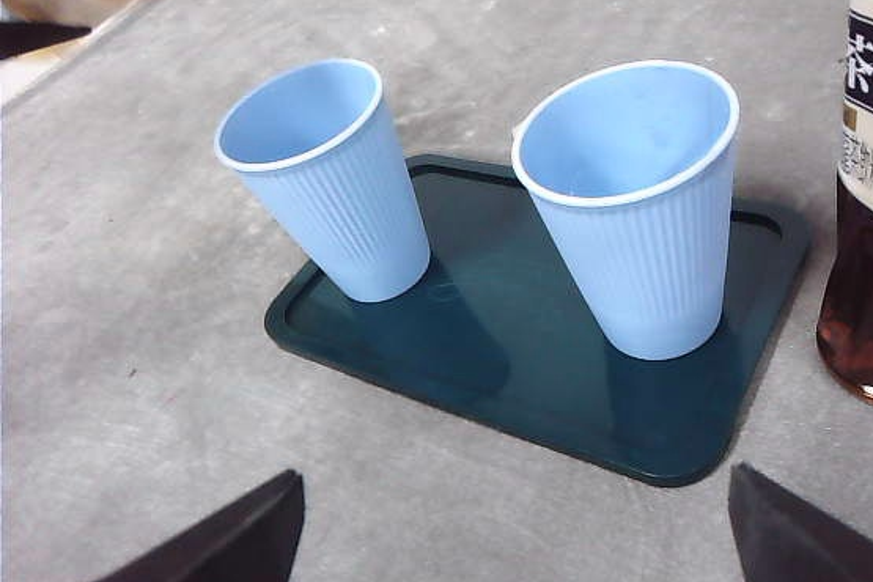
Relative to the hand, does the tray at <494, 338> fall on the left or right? Left.
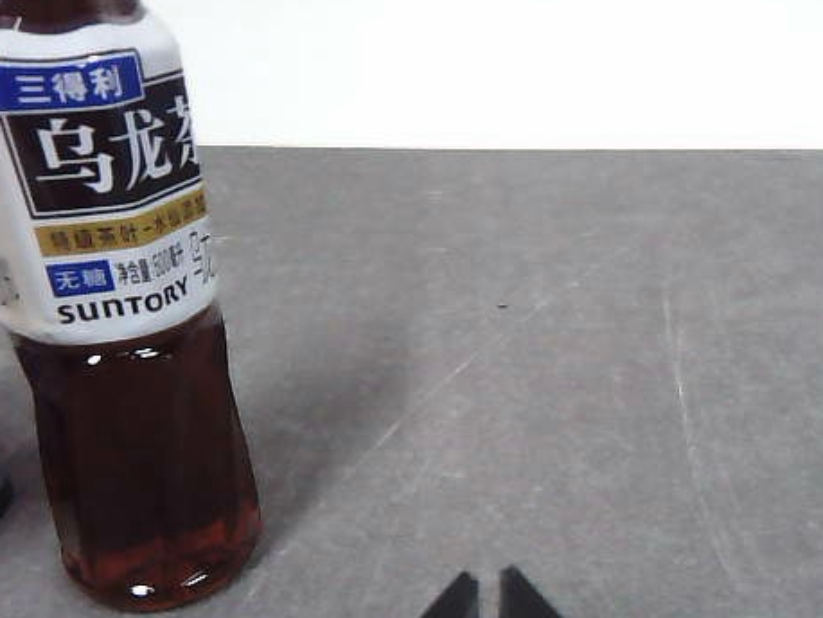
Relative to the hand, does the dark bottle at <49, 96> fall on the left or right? Left.
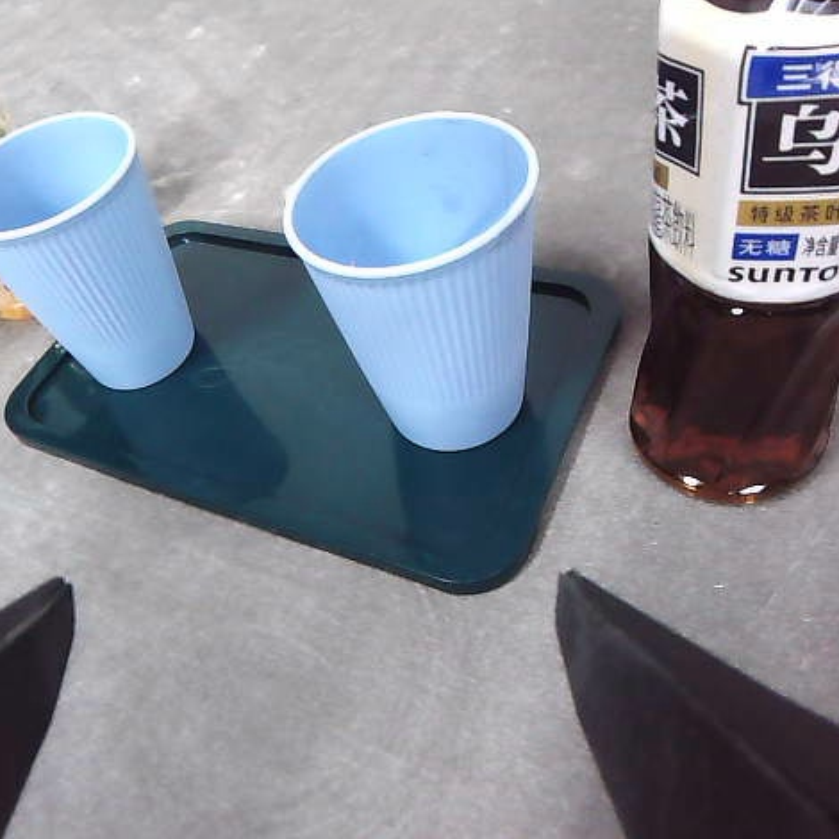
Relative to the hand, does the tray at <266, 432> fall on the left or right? Left.
